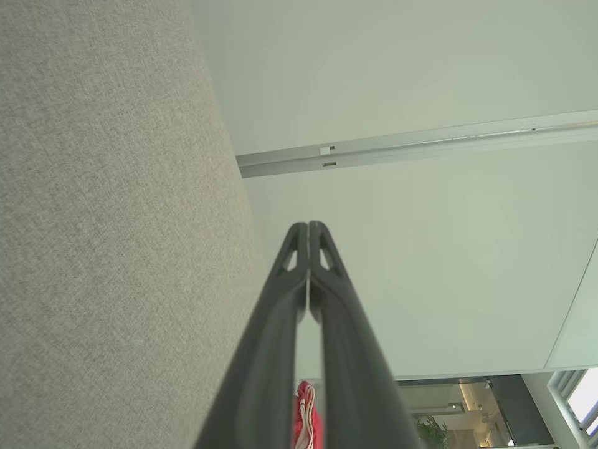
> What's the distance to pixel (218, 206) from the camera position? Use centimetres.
34 cm from the camera.
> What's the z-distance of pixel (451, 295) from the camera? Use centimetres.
Approximately 91 cm.
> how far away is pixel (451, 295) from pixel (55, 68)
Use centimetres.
roughly 101 cm
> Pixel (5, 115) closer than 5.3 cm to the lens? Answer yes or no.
no
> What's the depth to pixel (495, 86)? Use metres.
0.61 m, roughly.
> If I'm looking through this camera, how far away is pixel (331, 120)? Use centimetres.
It's roughly 69 cm from the lens.
